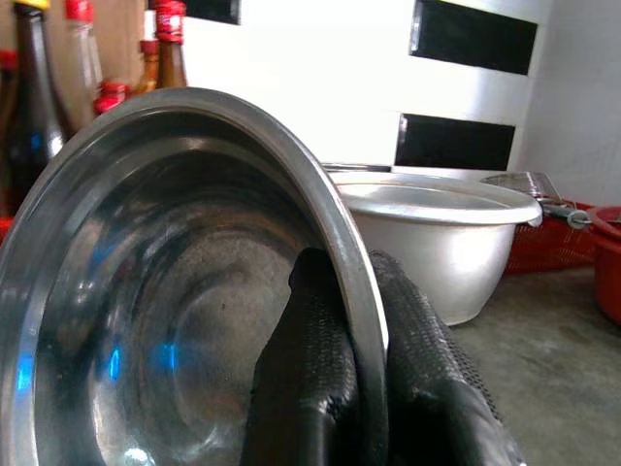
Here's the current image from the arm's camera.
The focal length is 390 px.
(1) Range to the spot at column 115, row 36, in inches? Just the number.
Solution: 20
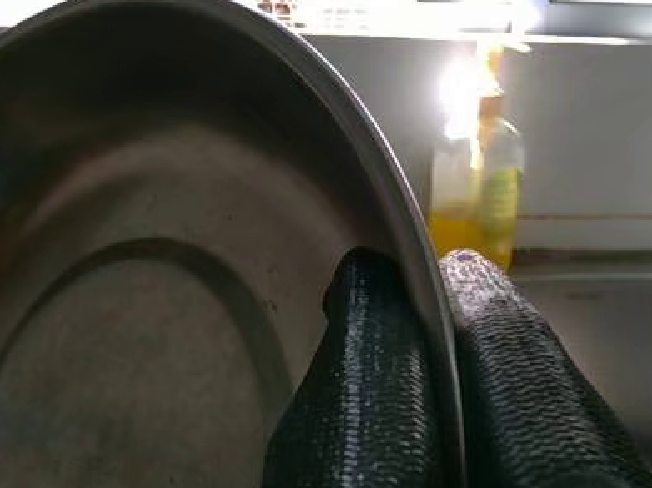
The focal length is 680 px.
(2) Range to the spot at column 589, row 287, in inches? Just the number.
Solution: 22
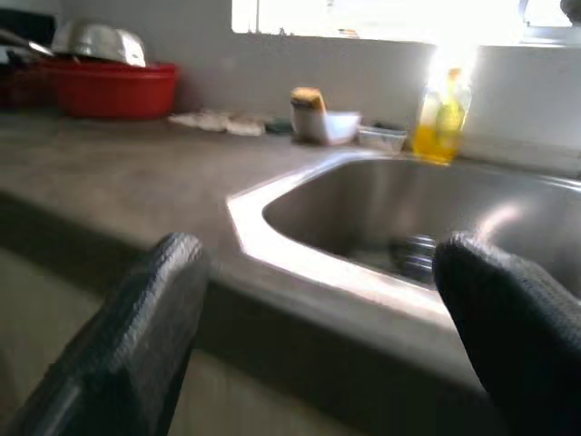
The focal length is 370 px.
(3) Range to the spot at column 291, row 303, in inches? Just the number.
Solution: 8
